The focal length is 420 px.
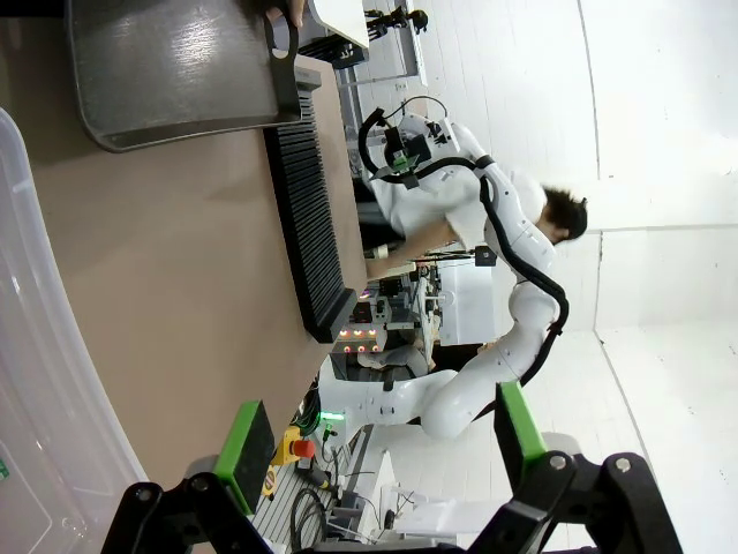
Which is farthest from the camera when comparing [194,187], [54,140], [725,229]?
[725,229]

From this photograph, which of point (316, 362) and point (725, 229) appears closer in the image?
point (316, 362)

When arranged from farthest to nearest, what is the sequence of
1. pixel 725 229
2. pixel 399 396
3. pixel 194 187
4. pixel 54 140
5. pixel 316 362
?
pixel 725 229 → pixel 399 396 → pixel 316 362 → pixel 194 187 → pixel 54 140

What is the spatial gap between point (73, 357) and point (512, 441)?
0.719 ft

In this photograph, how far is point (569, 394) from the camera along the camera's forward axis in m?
3.722

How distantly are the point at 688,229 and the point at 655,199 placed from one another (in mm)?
617

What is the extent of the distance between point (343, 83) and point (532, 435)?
13.479 feet

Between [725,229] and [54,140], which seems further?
[725,229]

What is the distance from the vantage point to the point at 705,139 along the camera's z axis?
11.032ft

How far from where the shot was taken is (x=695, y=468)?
94.23 inches

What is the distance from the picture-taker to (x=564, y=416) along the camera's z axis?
347.4 cm

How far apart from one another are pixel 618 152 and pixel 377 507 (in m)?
4.177

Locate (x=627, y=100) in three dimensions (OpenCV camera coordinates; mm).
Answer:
(2692, -1894, 3483)

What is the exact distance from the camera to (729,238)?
3.694 m

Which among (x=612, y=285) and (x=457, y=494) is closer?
(x=457, y=494)

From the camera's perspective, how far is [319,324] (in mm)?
741

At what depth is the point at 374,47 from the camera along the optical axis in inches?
143.57

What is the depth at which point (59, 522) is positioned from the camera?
22.3 centimetres

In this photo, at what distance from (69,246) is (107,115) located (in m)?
0.110

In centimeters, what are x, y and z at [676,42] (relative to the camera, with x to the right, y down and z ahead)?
(328.4, -257.5, 304.3)

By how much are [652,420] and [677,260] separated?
2.090m

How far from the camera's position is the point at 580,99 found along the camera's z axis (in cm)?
361.7

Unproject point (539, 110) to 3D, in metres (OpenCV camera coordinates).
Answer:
(1.728, -1.757, 3.773)
